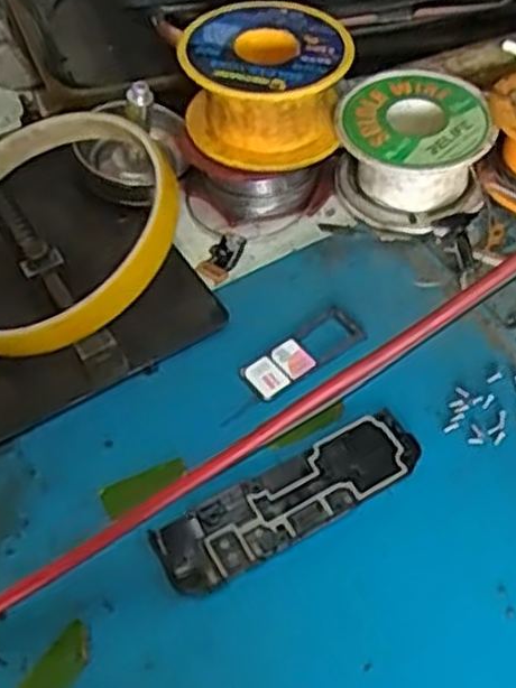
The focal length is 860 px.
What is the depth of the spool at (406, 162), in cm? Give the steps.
Edge pixels: (416, 68), (416, 235)
Actual span ≈ 5.8 cm
Apparent span = 235 − 68 = 167 px
Depth = focal length × actual span / apparent span = 860 × 5.8 / 167 = 29.9 cm
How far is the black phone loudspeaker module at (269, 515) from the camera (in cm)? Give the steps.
Edge pixels: (165, 572), (407, 432)
Actual span ≈ 7.3 cm
Apparent span = √((407 − 165)² + (572 − 432)²) = 280 px
Depth = focal length × actual span / apparent span = 860 × 7.3 / 280 = 22.4 cm
